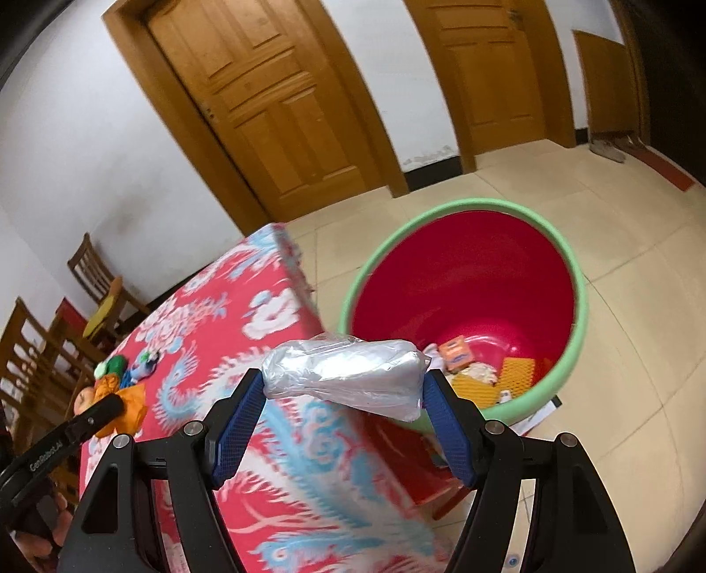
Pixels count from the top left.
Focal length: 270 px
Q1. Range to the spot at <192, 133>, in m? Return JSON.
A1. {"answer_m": 1.077}

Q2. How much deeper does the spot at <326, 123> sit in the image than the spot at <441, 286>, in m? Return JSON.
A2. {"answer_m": 0.933}

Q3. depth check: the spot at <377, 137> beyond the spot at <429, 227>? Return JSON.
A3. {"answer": true}

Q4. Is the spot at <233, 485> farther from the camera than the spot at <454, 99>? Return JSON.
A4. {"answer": false}

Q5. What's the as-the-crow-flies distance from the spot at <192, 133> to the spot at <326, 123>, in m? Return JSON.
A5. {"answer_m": 0.747}

